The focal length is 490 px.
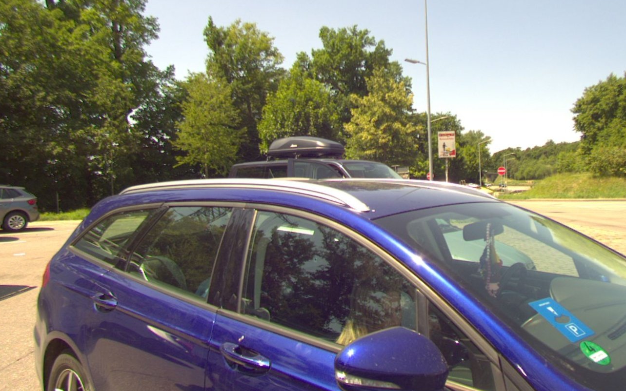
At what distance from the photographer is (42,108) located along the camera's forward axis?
26.5 meters

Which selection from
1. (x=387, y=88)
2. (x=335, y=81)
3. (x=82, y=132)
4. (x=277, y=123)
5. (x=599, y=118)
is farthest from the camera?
(x=335, y=81)

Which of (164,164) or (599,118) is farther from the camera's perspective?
(599,118)

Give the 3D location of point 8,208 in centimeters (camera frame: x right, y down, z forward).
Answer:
(-979, 40, 1673)

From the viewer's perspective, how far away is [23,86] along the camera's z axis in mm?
28757

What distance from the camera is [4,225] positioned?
1662cm

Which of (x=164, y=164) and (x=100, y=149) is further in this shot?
(x=164, y=164)

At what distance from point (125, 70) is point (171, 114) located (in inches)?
248

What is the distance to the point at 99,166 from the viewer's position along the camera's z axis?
1178 inches

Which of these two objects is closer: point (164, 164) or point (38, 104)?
point (38, 104)

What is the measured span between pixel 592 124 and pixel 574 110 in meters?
3.97

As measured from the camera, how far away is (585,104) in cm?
4654

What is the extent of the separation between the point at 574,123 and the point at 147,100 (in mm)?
41527

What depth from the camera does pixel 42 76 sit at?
26361mm

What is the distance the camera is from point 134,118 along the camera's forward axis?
4161 centimetres

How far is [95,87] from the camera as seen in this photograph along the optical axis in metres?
29.8

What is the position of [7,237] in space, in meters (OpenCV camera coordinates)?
(-9.31, 1.22, 15.92)

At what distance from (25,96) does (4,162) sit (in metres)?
4.27

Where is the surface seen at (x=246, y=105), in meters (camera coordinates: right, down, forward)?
(-6.16, -8.33, 46.33)

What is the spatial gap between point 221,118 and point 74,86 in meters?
8.27

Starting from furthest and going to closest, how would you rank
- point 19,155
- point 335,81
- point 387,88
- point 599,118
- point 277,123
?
point 335,81, point 599,118, point 277,123, point 19,155, point 387,88

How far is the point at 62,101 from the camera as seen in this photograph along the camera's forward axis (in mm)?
26466

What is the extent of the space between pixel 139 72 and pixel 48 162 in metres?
10.5
